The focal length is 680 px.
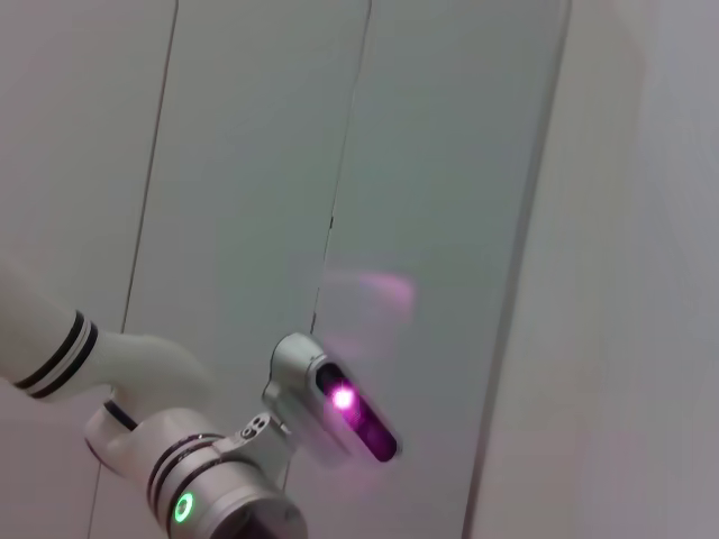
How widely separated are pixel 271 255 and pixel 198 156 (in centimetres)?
21.8

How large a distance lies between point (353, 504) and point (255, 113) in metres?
0.74

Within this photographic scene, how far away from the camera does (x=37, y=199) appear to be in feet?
4.02

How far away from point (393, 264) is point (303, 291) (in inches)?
6.74

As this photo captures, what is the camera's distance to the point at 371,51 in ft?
3.93

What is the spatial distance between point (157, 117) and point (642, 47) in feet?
2.62

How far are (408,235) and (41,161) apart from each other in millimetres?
665

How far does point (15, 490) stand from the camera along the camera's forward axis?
1.30 m

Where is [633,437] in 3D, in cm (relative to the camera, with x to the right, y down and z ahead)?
(29.9, 18.7, 77.2)

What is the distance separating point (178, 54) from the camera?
1206 mm

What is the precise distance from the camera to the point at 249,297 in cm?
124.1

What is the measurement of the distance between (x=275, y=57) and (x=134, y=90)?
0.841 ft

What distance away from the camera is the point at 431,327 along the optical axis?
1236 mm

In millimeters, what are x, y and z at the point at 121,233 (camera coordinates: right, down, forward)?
(-441, -69, 1232)

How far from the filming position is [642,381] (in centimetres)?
76.9

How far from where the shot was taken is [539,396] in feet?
3.42

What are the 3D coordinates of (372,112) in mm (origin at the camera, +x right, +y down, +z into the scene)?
(10, -281, 1206)

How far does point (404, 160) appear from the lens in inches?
47.69
